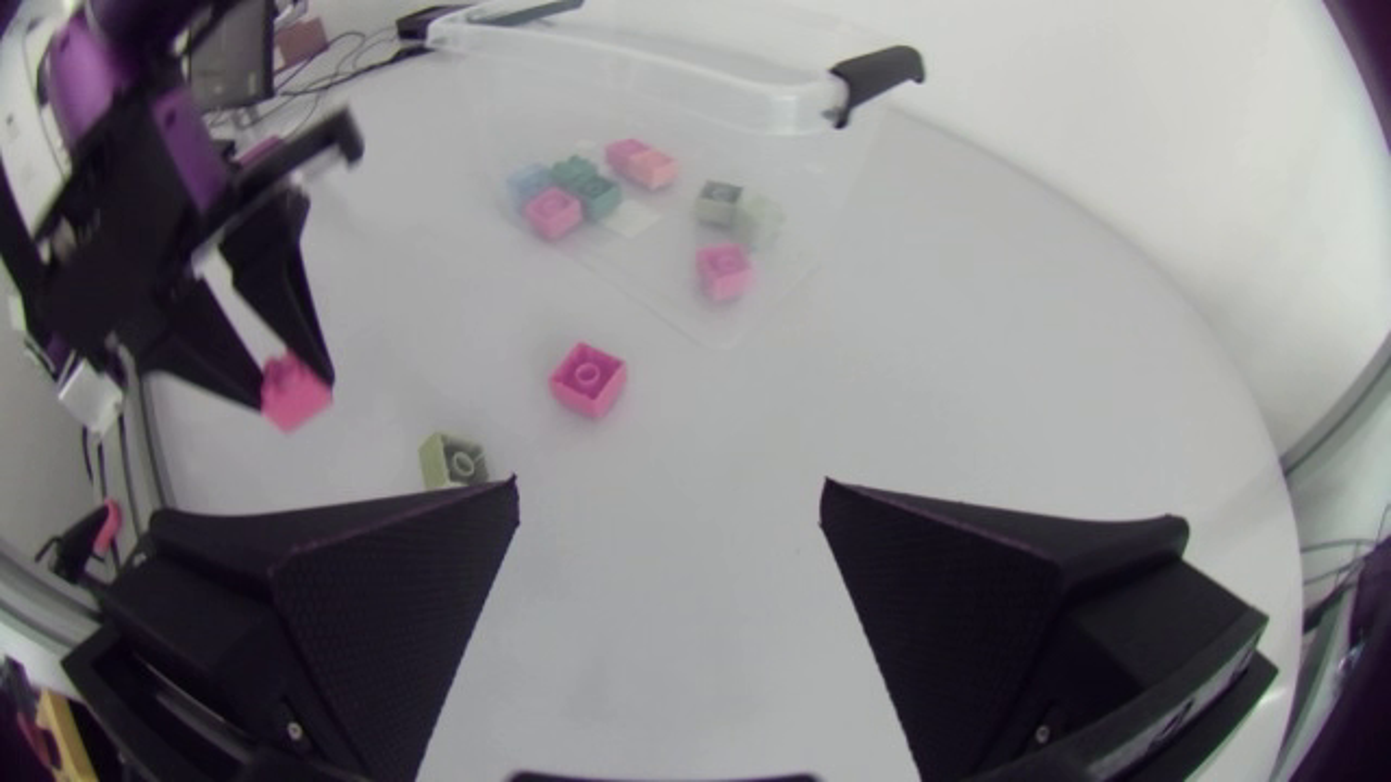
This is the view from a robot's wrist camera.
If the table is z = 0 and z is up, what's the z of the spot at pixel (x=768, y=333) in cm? Its height is 0.0 centimetres.
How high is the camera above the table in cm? The camera is at 23.8 centimetres.
